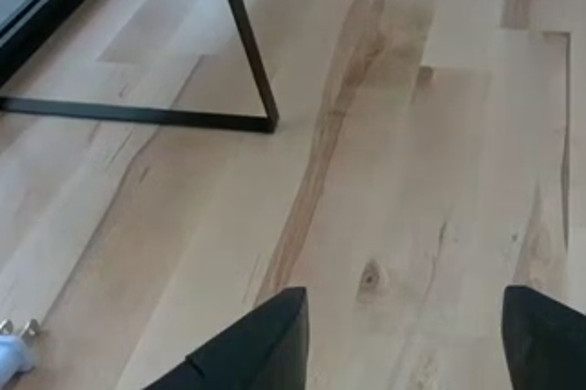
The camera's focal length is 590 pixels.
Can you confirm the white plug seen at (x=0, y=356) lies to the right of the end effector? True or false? false
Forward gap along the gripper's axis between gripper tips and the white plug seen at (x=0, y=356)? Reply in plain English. I'd say 4.0 inches.
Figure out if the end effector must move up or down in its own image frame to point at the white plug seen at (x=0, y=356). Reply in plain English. Down, as the camera sees it.
